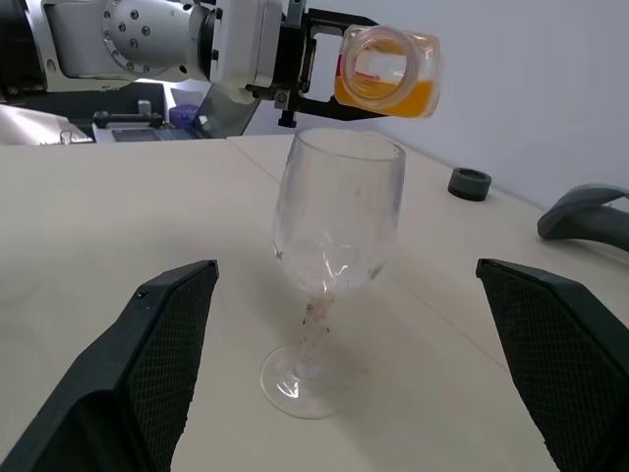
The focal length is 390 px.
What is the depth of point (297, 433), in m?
0.24
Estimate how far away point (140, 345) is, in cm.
6.2
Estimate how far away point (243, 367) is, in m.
0.28
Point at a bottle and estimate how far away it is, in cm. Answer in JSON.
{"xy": [398, 88], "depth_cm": 20.0}
